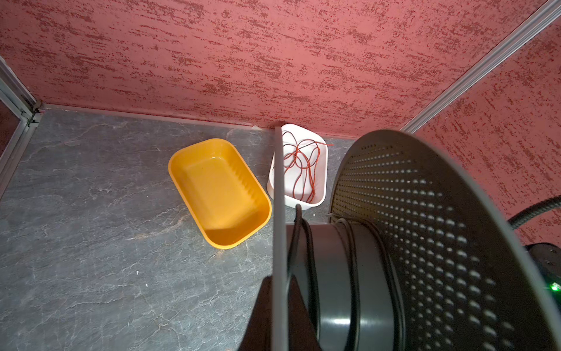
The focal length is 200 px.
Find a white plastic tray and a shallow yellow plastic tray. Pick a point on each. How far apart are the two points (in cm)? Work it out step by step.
White plastic tray: at (301, 133), depth ≈ 63.9 cm
Shallow yellow plastic tray: at (226, 200), depth ≈ 50.5 cm
Gap in the image plane ≈ 27.7 cm
Depth gap = 63.9 − 50.5 = 13.4 cm
Straight-line distance = √(gap in the image plane² + depth gap²) = √(27.7² + 13.4²) = 30.8 cm
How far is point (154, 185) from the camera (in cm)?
46.8
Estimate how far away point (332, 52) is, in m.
0.496
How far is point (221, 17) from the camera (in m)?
0.395
